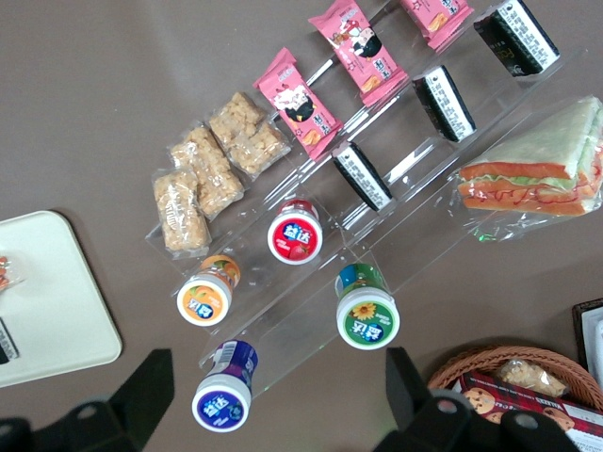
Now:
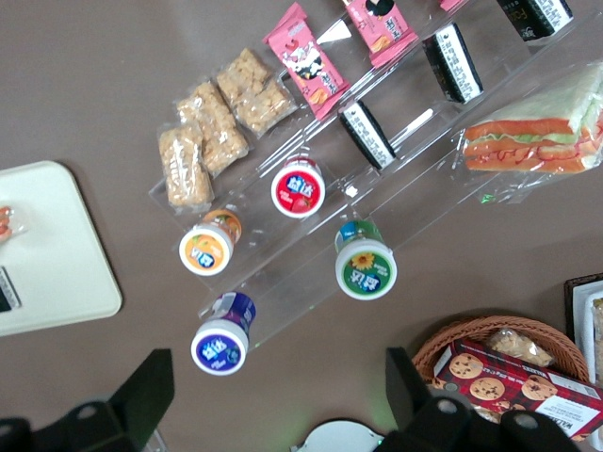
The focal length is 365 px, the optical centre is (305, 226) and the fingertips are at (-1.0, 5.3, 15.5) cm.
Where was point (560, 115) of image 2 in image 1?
[555, 159]
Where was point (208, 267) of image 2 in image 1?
[207, 318]
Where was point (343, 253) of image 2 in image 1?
[343, 302]
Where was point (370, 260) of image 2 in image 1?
[371, 309]
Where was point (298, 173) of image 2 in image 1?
[294, 221]
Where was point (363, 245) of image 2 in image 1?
[363, 294]
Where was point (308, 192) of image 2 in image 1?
[305, 239]
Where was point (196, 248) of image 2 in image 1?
[194, 299]
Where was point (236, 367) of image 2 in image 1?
[239, 423]
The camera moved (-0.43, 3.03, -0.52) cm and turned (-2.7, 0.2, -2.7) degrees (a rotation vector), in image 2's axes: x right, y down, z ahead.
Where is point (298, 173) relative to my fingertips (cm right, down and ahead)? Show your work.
Match in image 1: (294, 221)
Lens distortion: small
Without the rotation = (294, 221) rotated by (2.7, -0.2, 2.7) degrees = (293, 203)
Disparity in y = 203 - 173 = 30 px
Pixels from centre = 203 - 226 = -23 px
Depth = (focal length · move down - pixels from centre · move ahead) / disparity = (365 · 3.03 - (-23) · (-0.52)) / 30 = (1105.95 - 11.96) / 30 = 1093.99 / 30 = 36.5 cm
Right of the camera = (x - centre x) · depth / focal length = (298 - 305) · 36.5 / 365 = -0.7 cm
Down from the camera = (y - centre y) · depth / focal length = (173 - 226) · 36.5 / 365 = -5.3 cm
From the fingertips = (right, down, depth) - fingertips = (-0.7, -5.3, 36.5) - (-1.0, 5.3, 15.5) = (0.3, -10.6, 21.0) cm
Between the fingers? no
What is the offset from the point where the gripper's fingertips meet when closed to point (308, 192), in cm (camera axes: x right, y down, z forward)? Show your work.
Match in image 1: (305, 239)
Lens distortion: small
Without the rotation = (305, 239) rotated by (2.7, -0.2, 2.7) degrees = (304, 222)
Disparity in y = 222 - 192 = 30 px
Pixels from centre = 222 - 226 = -4 px
Depth = (focal length · move down - pixels from centre · move ahead) / disparity = (365 · 3.03 - (-4) · (-0.52)) / 30 = (1105.95 - 2.08) / 30 = 1103.87 / 30 = 36.8 cm
Right of the camera = (x - centre x) · depth / focal length = (308 - 305) · 36.8 / 365 = 0.3 cm
Down from the camera = (y - centre y) · depth / focal length = (192 - 226) · 36.8 / 365 = -3.4 cm
From the fingertips = (right, down, depth) - fingertips = (0.3, -3.4, 36.8) - (-1.0, 5.3, 15.5) = (1.3, -8.7, 21.3) cm
Between the fingers? no
